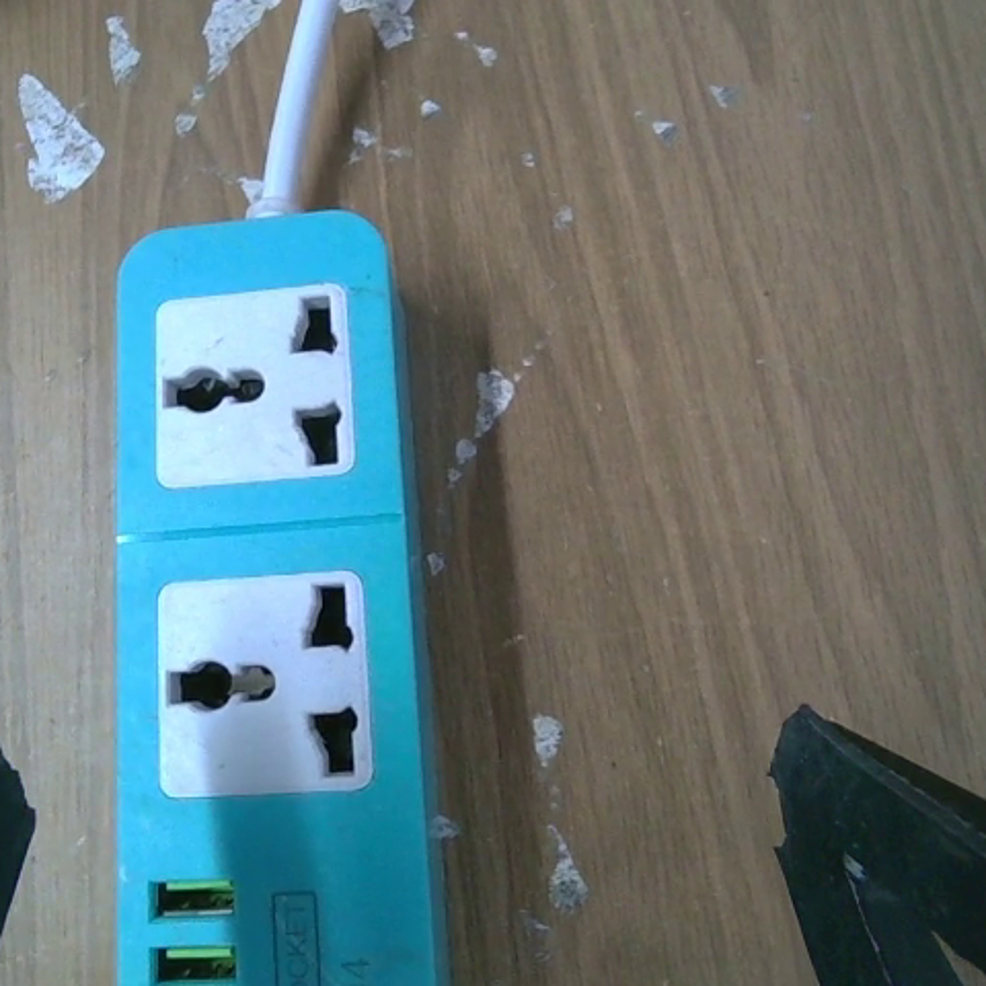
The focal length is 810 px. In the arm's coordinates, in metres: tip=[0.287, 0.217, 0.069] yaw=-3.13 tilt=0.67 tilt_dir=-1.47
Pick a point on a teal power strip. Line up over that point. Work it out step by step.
Teal power strip: at (280, 863)
Where the gripper would land: (413, 748)
Error right in the image ~ -0.020 m
Error up in the image ~ -0.017 m
Image right, in the arm's axes = (cos(yaw), sin(yaw)) = (cos(-3.13), sin(-3.13)) = (-1.000, -0.012)
Image up, in the arm's axes = (-sin(yaw), cos(yaw)) = (0.012, -1.000)
Move = error right * image right + error up * image up = -0.020 * (-1.000, -0.012) + (-0.017) * (0.012, -1.000) = (0.020, 0.017) m
New position = tip + move = (0.287, 0.217) + (0.020, 0.017) = (0.307, 0.234) m
Length of the move = sqrt(0.020**2 + 0.017**2) = 0.026 m
Lined up already (within 0.02 m)? 0.026 >= 0.02, so no
